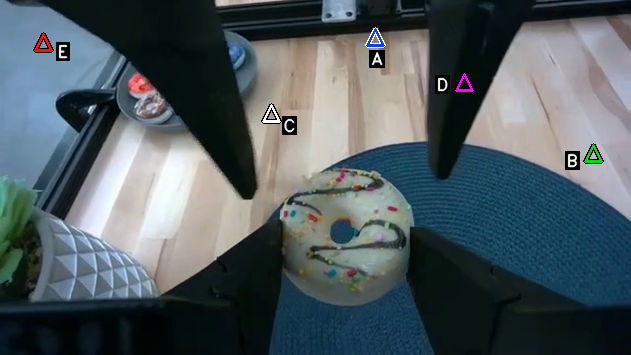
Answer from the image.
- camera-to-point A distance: 0.46 meters
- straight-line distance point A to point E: 2.77 meters
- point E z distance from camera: 2.22 meters
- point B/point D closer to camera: Point D
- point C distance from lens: 0.41 meters
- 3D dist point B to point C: 0.36 meters
